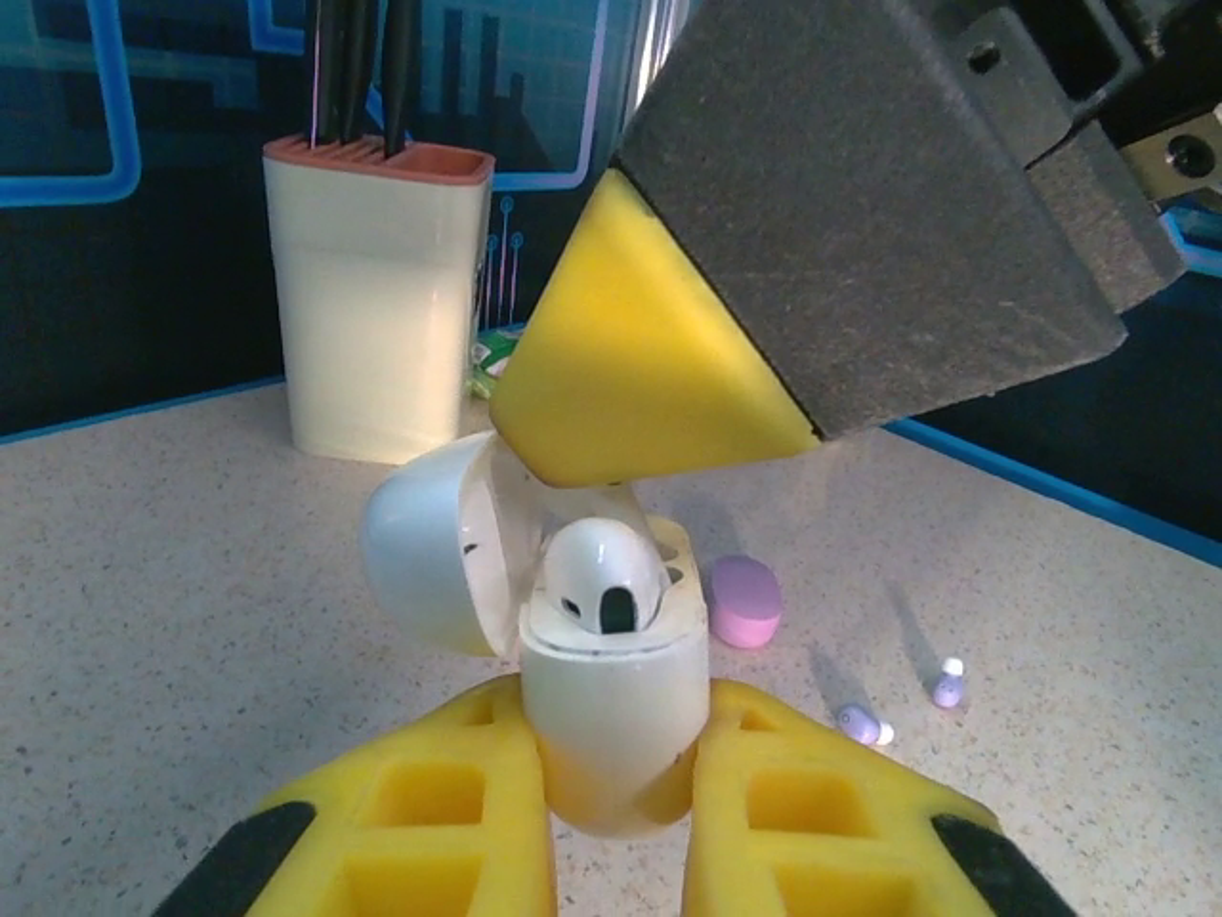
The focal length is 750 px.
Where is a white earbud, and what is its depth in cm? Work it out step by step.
Position in the image: (604, 574)
Opposite edges: (547, 547), (659, 603)
Size in the image = √((659 − 547)² + (603 − 547)²) = 125 px
Actual size ≈ 1.4 cm
Distance from the camera = focal length × actual size ÷ size in the image = 750 × 1.4 ÷ 125 = 8.4 cm
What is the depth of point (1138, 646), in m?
0.470
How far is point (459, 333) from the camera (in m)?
0.498
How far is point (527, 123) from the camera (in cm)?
76.3
